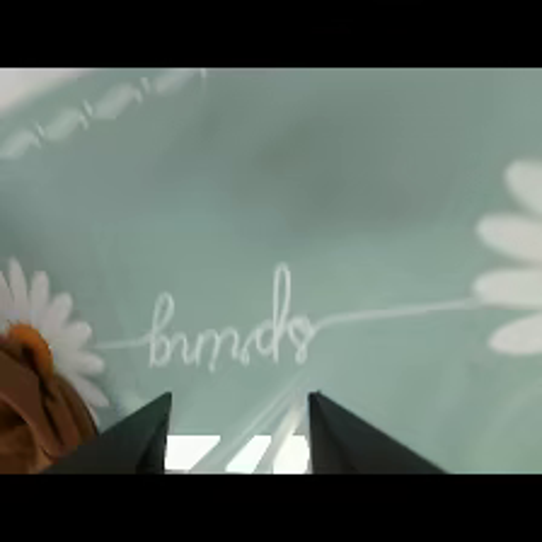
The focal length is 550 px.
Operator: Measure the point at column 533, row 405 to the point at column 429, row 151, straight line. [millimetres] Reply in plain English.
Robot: About 100 mm, straight-line.
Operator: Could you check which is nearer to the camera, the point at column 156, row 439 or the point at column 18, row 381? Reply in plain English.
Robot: The point at column 156, row 439 is closer.
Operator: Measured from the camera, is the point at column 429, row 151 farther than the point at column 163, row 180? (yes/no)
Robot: No.
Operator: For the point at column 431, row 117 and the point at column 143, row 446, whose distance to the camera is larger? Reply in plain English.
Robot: The point at column 431, row 117 is more distant.
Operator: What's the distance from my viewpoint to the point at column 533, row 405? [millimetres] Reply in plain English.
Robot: 204 mm, roughly.
